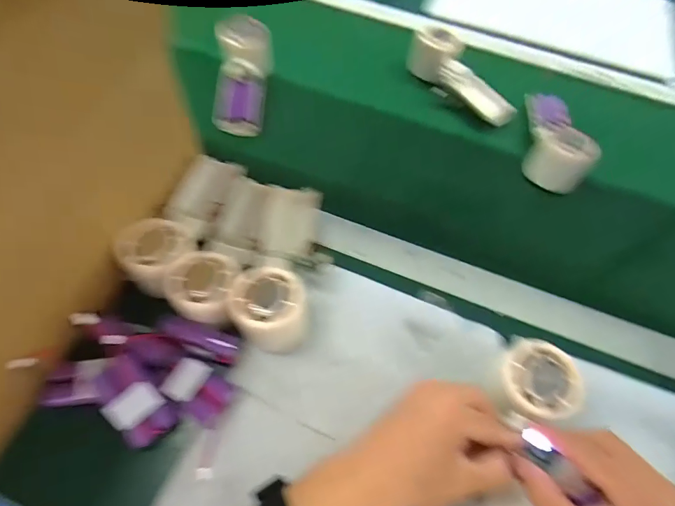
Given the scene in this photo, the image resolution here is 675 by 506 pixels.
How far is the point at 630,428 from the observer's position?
0.34 metres

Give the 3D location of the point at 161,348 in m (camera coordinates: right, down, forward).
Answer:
(-0.143, 0.078, 0.323)

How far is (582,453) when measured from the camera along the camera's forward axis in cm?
25.8

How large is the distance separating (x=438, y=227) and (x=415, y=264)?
0.21 meters

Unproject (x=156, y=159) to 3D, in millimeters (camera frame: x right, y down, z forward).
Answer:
(-162, -83, 356)

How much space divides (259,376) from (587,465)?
0.791ft

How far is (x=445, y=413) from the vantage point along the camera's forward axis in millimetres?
257

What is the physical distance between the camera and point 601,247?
752mm

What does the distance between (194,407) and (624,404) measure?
1.189 ft

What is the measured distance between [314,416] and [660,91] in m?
0.73

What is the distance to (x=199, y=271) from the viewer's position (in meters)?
0.34

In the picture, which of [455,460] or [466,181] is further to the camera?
[466,181]

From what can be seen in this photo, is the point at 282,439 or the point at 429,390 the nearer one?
the point at 429,390

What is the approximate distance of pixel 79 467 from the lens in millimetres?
379

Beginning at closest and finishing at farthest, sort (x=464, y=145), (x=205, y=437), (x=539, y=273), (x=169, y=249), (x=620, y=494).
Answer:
(x=620, y=494) → (x=205, y=437) → (x=169, y=249) → (x=464, y=145) → (x=539, y=273)

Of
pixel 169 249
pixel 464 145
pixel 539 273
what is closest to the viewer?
pixel 169 249

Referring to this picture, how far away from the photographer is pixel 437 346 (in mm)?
358

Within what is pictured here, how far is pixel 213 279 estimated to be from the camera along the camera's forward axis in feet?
1.09

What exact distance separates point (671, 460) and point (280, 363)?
33.2 cm

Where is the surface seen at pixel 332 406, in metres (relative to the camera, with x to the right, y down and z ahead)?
(-0.004, 0.126, 0.326)

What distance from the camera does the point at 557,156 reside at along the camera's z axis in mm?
450

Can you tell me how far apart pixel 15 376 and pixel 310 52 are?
1.906ft

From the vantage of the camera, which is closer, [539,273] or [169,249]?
[169,249]
